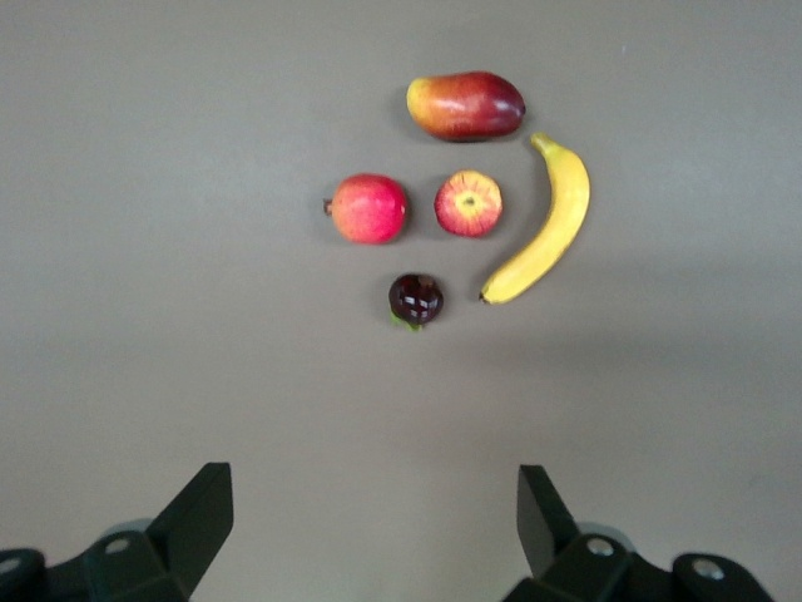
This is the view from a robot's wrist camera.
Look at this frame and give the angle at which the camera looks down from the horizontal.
79°.
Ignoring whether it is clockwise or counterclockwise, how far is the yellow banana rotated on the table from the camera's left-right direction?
74°.
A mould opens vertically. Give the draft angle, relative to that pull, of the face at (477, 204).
86°.
